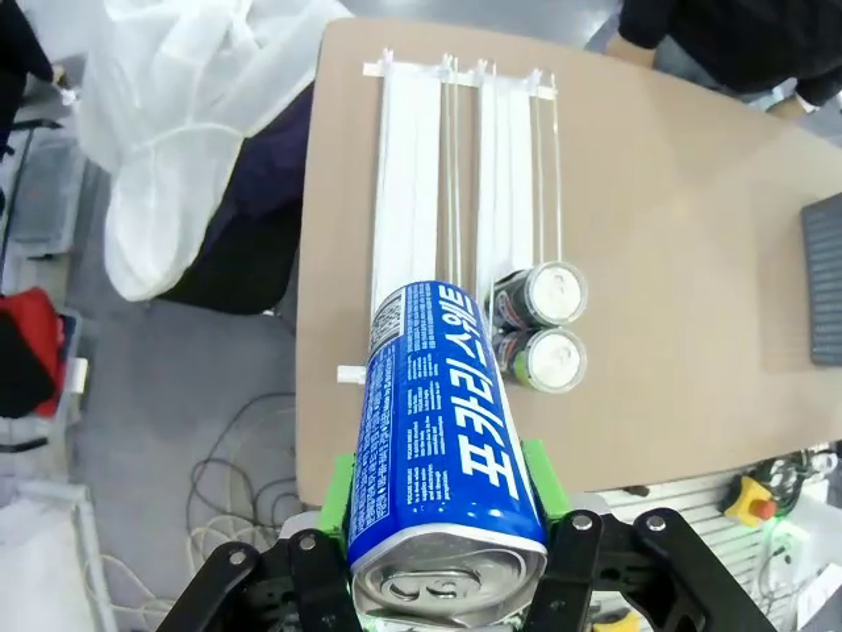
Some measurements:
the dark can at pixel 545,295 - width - 0.052 m
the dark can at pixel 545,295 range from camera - 0.390 m
